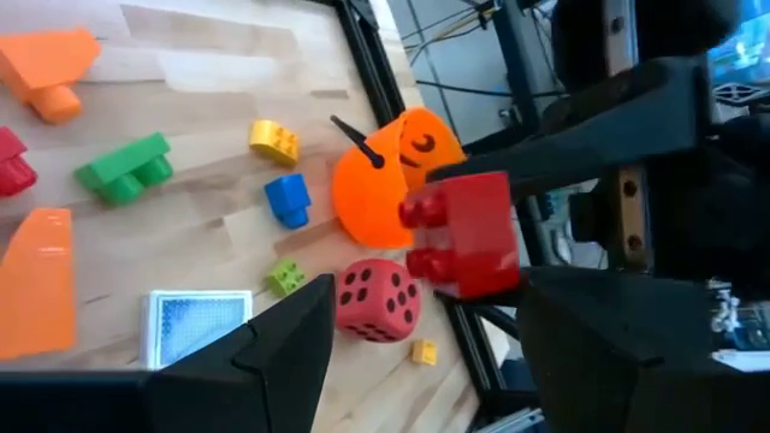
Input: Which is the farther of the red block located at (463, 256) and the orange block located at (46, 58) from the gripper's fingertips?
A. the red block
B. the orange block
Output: B. the orange block
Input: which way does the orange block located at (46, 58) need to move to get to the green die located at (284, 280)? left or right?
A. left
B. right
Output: B. right
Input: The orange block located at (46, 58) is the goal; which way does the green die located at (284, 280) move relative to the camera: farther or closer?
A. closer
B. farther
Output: A. closer
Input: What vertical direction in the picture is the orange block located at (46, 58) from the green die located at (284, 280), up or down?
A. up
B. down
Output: A. up
